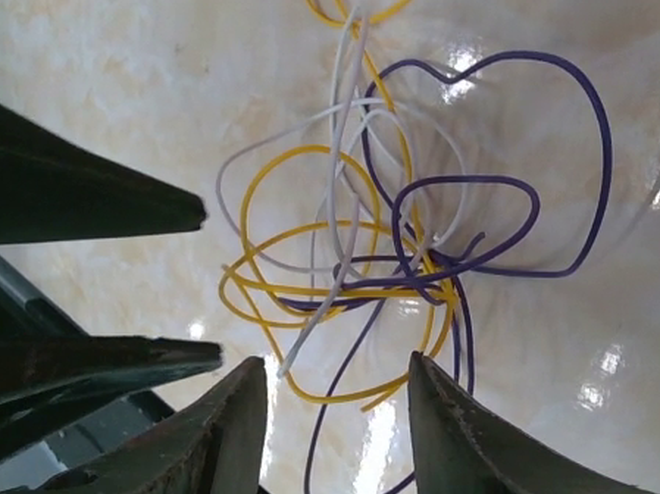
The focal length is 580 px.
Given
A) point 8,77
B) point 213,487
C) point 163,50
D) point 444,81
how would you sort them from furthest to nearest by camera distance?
point 8,77
point 163,50
point 444,81
point 213,487

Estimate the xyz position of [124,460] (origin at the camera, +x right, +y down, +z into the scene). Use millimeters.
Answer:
(-29, 30, 80)

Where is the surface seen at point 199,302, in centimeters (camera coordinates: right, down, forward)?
(-6.7, 2.9, 29.8)

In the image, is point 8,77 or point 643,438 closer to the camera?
point 643,438

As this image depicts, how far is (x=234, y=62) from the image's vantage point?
0.249 meters

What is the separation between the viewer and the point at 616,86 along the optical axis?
15.0 cm

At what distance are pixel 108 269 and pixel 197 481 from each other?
306mm

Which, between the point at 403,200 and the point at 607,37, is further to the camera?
the point at 403,200

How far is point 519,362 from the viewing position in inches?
7.11

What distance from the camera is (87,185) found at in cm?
15.1

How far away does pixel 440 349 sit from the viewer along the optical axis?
201 mm

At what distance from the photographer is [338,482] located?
0.816ft

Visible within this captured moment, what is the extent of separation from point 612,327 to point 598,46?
0.076 m

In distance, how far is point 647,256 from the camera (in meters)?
0.151

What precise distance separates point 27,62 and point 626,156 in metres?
0.369

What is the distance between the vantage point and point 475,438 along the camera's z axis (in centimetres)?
8.8

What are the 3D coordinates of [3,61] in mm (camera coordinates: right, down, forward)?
(-221, -125, 406)

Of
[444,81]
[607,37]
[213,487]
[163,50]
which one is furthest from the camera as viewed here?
[163,50]

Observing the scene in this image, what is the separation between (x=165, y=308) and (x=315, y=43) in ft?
0.567

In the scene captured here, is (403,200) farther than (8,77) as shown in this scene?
No

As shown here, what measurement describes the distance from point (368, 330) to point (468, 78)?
0.322 ft

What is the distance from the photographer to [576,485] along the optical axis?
6.7 centimetres

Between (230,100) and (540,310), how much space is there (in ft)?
0.519
